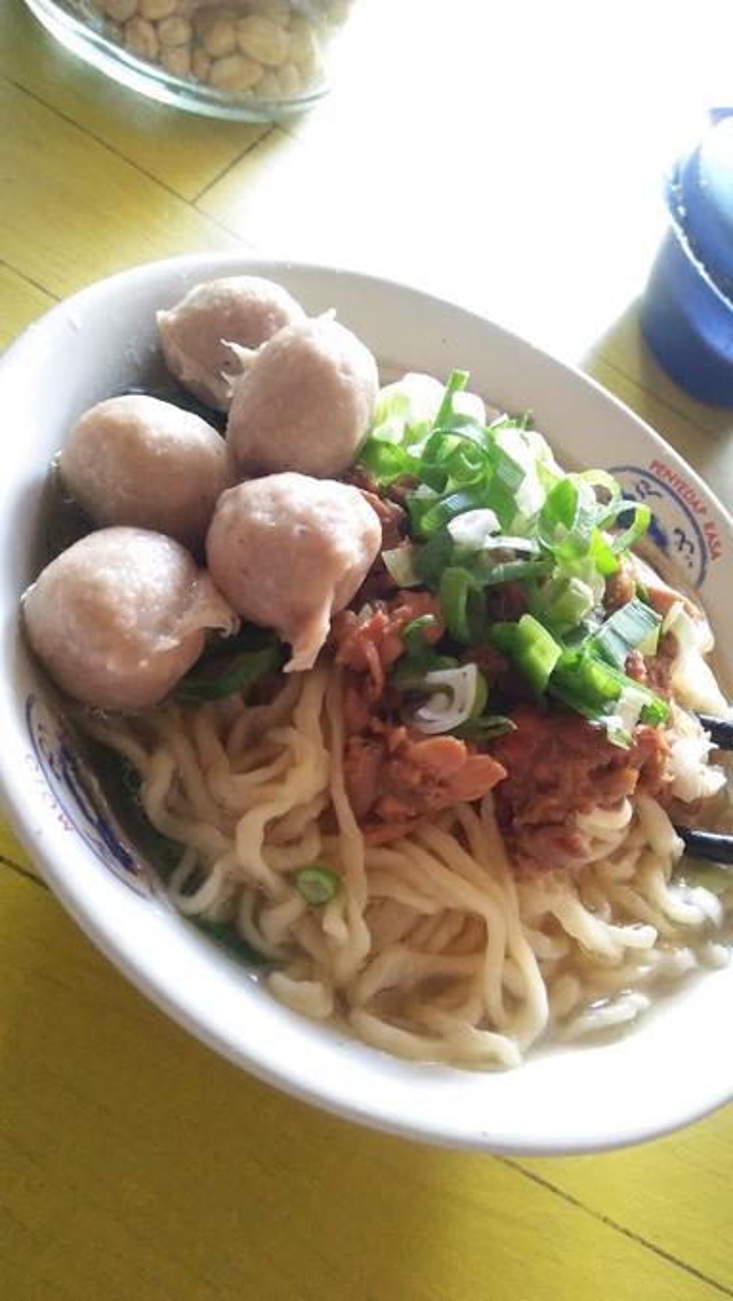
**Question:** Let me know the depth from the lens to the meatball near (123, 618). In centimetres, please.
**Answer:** 37.0 centimetres

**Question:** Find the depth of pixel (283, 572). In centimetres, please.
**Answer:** 37.9 centimetres

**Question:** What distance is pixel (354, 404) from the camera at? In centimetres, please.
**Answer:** 40.7 centimetres

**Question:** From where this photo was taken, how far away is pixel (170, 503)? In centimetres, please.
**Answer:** 39.6 centimetres

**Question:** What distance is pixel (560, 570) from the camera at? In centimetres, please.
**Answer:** 41.2 centimetres

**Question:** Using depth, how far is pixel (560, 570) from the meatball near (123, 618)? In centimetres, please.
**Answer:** 10.1 centimetres

